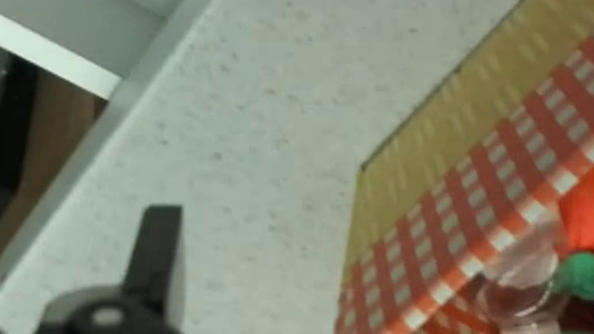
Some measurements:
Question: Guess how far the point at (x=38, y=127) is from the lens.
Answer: The point at (x=38, y=127) sits about 463 mm away.

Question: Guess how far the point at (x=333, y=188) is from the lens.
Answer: The point at (x=333, y=188) sits about 313 mm away.

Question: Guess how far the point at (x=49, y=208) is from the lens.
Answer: The point at (x=49, y=208) sits about 309 mm away.

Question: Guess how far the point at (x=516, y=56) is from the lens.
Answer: The point at (x=516, y=56) sits about 261 mm away.

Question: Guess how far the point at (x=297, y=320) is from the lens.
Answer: The point at (x=297, y=320) sits about 350 mm away.

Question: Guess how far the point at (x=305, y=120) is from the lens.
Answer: The point at (x=305, y=120) sits about 294 mm away.

